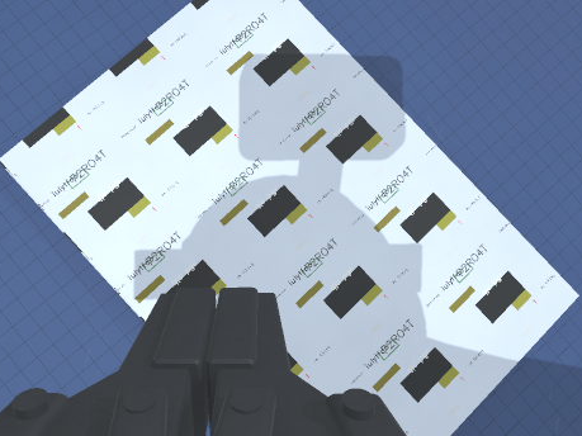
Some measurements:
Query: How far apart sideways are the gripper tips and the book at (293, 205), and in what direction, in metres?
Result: 0.024 m right
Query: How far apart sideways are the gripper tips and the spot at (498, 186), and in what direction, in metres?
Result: 0.138 m right
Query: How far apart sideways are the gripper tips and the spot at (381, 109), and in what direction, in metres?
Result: 0.071 m right
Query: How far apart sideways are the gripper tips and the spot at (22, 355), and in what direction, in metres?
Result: 0.108 m left
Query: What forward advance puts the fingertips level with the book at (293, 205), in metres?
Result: 0.148 m
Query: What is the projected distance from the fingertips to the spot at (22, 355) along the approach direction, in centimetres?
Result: 11.3 cm
